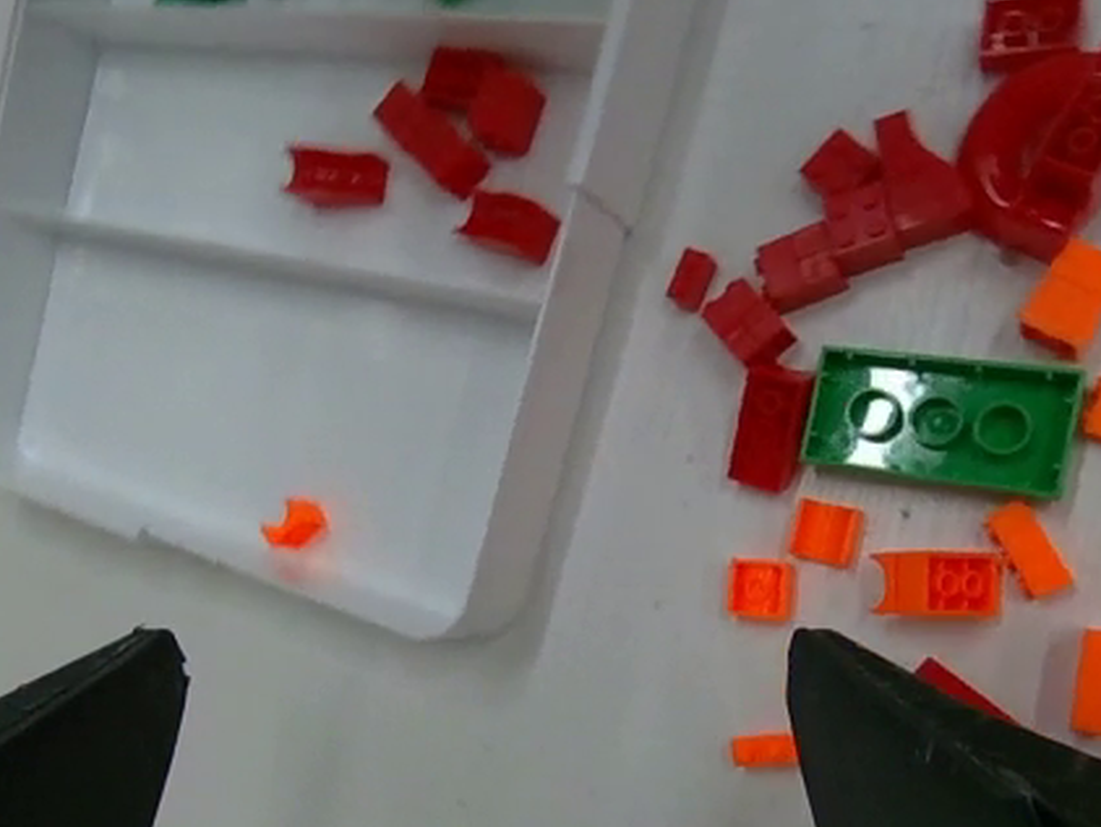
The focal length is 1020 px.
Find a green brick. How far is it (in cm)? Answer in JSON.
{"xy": [906, 416], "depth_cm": 26.5}
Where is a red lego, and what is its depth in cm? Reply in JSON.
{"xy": [778, 395], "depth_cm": 27.3}
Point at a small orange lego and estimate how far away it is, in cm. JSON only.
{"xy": [760, 585], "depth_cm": 28.2}
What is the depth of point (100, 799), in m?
0.124
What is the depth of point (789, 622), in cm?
28.4
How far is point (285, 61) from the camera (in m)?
0.377
